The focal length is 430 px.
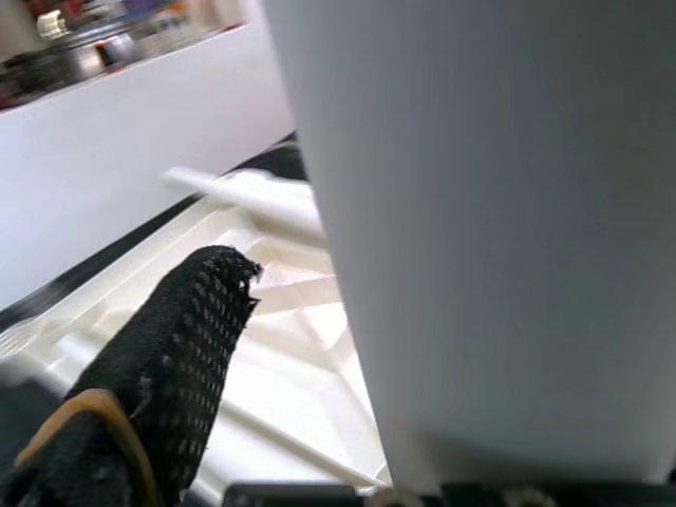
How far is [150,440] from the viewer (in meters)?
0.061

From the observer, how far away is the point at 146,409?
0.062 meters

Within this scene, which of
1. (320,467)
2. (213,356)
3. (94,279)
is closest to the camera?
(213,356)

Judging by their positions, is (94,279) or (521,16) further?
(94,279)

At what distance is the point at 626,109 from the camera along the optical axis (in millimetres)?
35

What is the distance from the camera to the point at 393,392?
6.2 centimetres

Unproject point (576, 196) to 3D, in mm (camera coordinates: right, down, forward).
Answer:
(21, -4, 38)

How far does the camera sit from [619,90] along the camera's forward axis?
1.36 inches

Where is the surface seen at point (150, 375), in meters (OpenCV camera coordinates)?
(-0.028, 0.019, 0.063)

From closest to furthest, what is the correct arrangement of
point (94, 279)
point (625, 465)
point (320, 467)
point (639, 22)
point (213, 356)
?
1. point (639, 22)
2. point (625, 465)
3. point (213, 356)
4. point (320, 467)
5. point (94, 279)

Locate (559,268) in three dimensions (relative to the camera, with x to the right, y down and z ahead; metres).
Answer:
(0.022, 0.002, 0.042)

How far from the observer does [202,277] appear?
78mm

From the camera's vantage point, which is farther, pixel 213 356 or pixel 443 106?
pixel 213 356

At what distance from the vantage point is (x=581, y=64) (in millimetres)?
34

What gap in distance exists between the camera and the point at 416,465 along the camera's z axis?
0.070 meters

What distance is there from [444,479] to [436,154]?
0.179ft

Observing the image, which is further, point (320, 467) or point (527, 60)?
point (320, 467)

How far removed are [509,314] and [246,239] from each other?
0.419 m

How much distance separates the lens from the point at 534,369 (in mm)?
48

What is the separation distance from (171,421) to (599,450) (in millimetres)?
59

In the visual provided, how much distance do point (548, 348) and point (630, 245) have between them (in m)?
0.014
